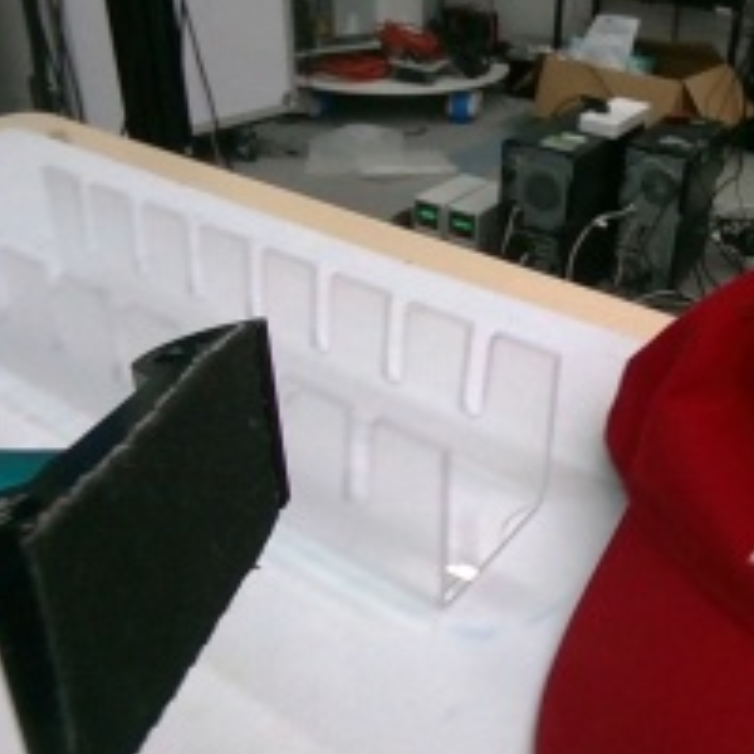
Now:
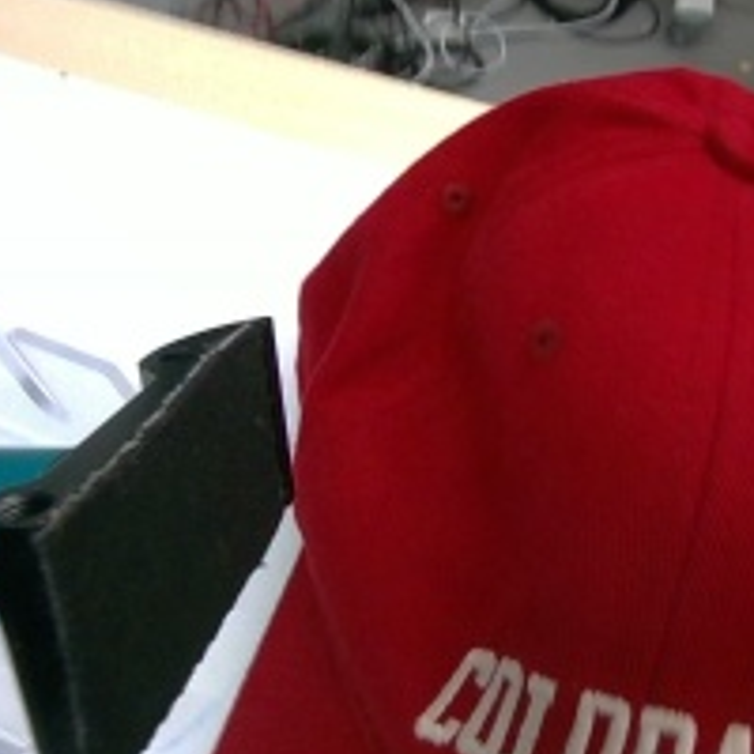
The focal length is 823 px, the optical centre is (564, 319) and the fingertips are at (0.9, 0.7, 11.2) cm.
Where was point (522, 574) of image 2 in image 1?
out of view
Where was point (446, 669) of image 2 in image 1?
out of view
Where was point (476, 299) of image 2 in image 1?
out of view
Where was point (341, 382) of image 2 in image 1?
[676, 395]
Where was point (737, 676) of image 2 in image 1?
out of view
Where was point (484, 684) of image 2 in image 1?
out of view
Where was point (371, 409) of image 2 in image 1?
[695, 411]
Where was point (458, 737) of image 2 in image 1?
out of view
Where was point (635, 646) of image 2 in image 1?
out of view
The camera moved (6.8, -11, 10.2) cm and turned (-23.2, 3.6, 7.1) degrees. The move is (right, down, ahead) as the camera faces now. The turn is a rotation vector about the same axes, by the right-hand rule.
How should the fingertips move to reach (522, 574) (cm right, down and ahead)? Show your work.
In image 1: out of view, so can't triangulate
Estimated depth: about 14.4 cm
Right of the camera = (x - centre x) * depth / focal length = (522 - 564) * 14.4 / 823 = -0.7 cm
Down from the camera = (y - centre y) * depth / focal length = (574 - 319) * 14.4 / 823 = 4.5 cm
Offset = (right, down, depth) - fingertips = (-0.7, 4.5, 14.4) - (0.9, 0.7, 11.2) = (-1.6, 3.8, 3.2) cm
Would the fingertips close on that exact spot? no
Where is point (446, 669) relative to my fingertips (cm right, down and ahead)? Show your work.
In image 1: out of view, so can't triangulate
Estimated depth: about 14.8 cm
Right of the camera = (x - centre x) * depth / focal length = (446 - 564) * 14.8 / 823 = -2.1 cm
Down from the camera = (y - centre y) * depth / focal length = (669 - 319) * 14.8 / 823 = 6.3 cm
Offset = (right, down, depth) - fingertips = (-2.1, 6.3, 14.8) - (0.9, 0.7, 11.2) = (-3.0, 5.6, 3.6) cm
Would the fingertips close on that exact spot? no
